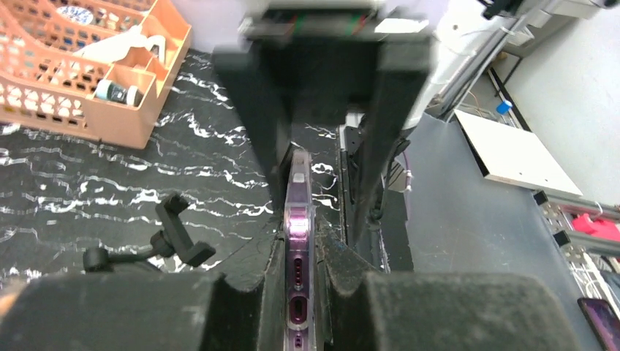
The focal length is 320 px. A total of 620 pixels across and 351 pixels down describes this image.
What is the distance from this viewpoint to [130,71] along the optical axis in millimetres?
492

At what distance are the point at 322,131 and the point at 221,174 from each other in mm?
247

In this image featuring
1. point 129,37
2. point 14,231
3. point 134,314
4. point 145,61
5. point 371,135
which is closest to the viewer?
point 134,314

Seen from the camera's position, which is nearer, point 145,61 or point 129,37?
point 129,37

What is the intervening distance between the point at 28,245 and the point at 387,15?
479mm

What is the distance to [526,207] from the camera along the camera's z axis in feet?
2.397

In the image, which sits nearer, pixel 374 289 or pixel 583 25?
pixel 374 289

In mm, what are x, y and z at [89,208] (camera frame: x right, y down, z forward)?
(-299, 42, 436)

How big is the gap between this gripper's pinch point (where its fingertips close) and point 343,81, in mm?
70

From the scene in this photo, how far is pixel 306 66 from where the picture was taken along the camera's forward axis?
0.150 m

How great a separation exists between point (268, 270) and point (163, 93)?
57.4 cm

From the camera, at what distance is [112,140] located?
0.502 m

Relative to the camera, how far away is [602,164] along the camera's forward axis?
2012 millimetres

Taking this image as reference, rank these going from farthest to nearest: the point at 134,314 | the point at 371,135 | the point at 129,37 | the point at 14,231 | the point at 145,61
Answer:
the point at 145,61 → the point at 129,37 → the point at 14,231 → the point at 371,135 → the point at 134,314

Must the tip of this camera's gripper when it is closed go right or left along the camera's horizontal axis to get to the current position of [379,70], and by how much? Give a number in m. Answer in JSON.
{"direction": "right", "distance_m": 0.034}

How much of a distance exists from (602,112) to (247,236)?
2622 millimetres

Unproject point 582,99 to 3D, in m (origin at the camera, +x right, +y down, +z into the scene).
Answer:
(1.935, -0.553, 2.172)

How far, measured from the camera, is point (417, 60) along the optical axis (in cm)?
12.5

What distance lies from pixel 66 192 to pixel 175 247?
277mm

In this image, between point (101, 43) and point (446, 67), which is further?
point (101, 43)

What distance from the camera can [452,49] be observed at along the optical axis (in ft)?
1.377

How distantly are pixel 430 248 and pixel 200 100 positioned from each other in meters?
0.516

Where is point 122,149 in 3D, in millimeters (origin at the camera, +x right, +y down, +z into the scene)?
(-293, -47, 505)

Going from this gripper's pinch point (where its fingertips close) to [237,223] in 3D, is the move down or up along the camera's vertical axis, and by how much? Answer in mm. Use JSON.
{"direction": "down", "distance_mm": 52}

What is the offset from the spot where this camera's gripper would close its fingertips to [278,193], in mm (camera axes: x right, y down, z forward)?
(-13, -9, 38)

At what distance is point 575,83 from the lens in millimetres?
2225

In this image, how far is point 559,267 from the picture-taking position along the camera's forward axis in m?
0.645
